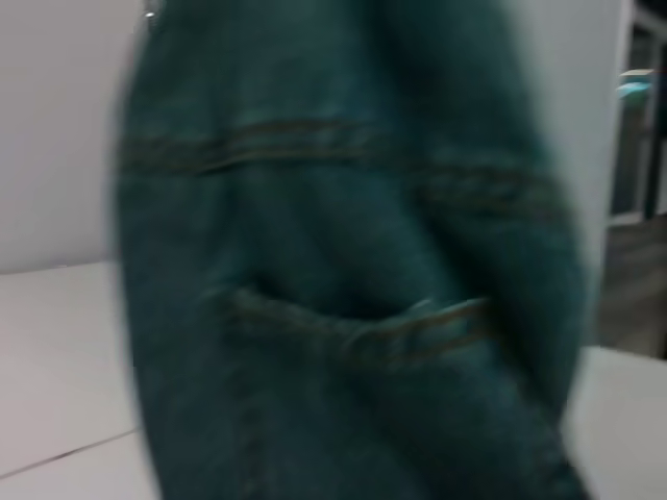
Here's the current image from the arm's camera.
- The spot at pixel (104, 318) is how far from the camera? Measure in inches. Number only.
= 28.8
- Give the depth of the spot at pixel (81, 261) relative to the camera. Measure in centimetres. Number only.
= 105.5
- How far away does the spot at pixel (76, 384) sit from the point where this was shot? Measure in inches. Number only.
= 20.8
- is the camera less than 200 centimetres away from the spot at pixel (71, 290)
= Yes.
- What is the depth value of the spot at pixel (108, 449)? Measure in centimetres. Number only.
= 41.8
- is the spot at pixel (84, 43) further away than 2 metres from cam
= No.
